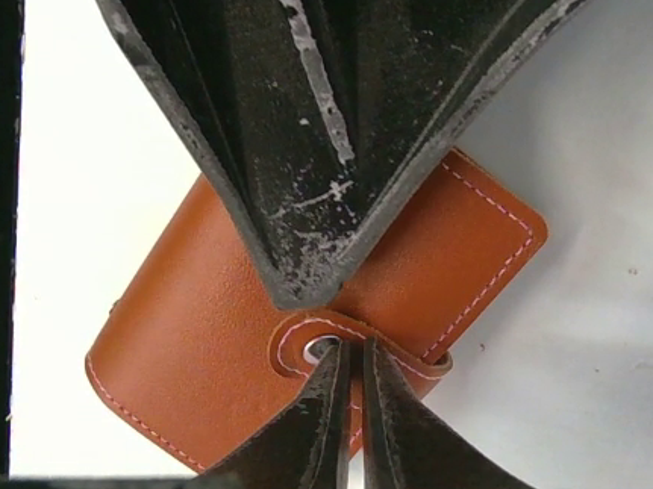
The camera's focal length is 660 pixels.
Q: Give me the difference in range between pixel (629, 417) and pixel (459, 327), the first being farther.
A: How much farther pixel (629, 417) is than pixel (459, 327) from the camera: 1.0in.
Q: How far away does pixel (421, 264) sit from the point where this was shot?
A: The depth of pixel (421, 264) is 5.5in.
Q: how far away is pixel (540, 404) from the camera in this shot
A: The distance from the camera to pixel (540, 404) is 6.9in.
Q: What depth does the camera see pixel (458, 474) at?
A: The z-distance from the camera to pixel (458, 474) is 3.0in.
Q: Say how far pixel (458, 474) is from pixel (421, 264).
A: Pixel (421, 264) lies at a distance from pixel (458, 474) of about 2.7in.
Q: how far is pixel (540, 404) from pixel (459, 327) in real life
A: A straight line from pixel (459, 327) to pixel (540, 404) would be 1.9in long.
